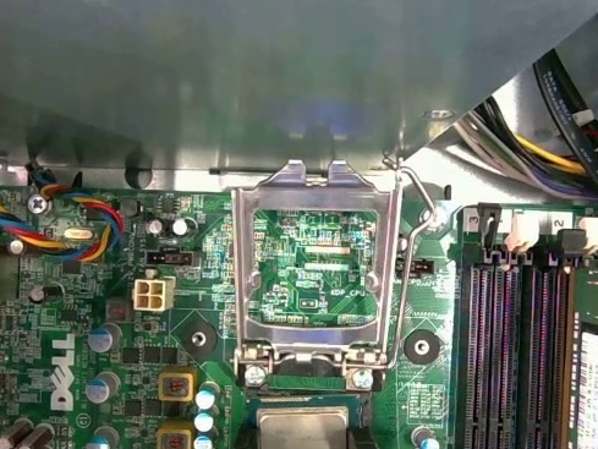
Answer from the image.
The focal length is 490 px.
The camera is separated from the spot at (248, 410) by 0.157 metres.
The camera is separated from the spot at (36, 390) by 0.158 metres.
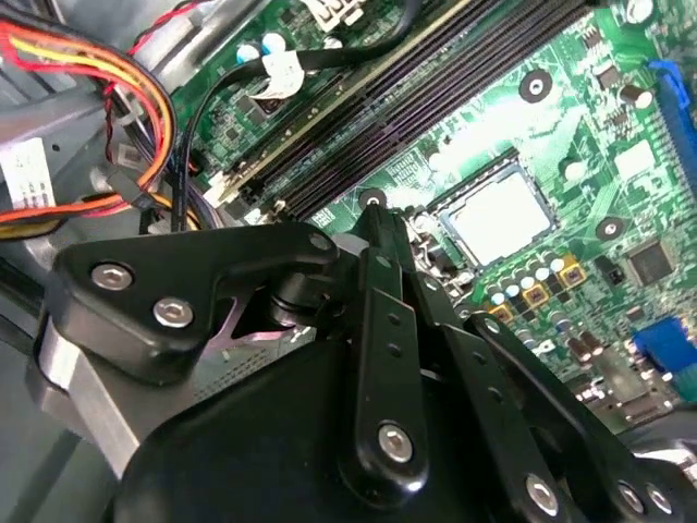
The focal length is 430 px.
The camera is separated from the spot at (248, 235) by 0.102 metres.
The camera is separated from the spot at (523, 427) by 0.080 metres.
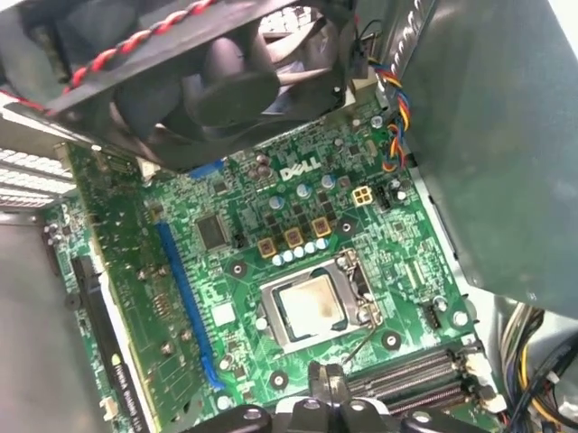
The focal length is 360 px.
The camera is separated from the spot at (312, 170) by 0.231 metres.
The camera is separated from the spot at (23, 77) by 0.104 metres.
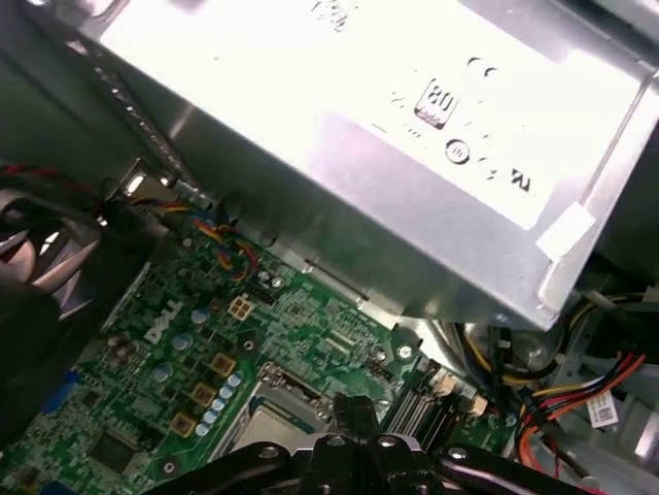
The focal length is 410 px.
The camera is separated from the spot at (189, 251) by 0.230 metres.
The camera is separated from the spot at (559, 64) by 0.105 metres.
